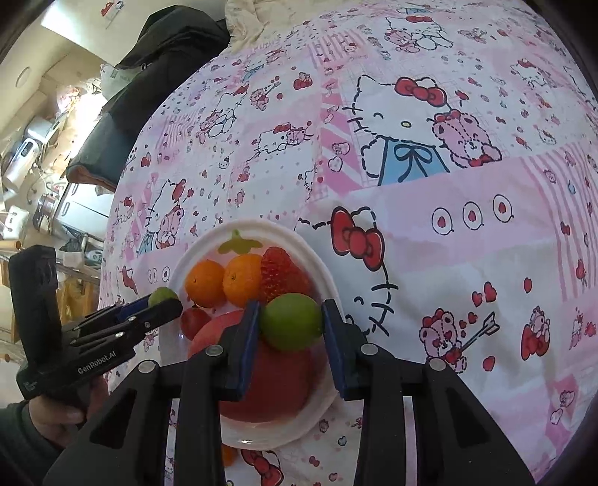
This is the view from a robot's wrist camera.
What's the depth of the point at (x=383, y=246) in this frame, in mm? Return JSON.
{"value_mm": 135}
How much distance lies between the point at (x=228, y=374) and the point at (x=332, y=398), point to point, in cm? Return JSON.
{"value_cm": 8.5}
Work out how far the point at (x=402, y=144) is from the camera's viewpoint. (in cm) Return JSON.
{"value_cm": 14.3}
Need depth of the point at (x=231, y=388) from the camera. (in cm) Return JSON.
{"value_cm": 6.1}
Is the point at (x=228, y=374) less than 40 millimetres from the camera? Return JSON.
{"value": false}
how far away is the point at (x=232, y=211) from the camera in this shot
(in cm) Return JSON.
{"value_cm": 22.3}
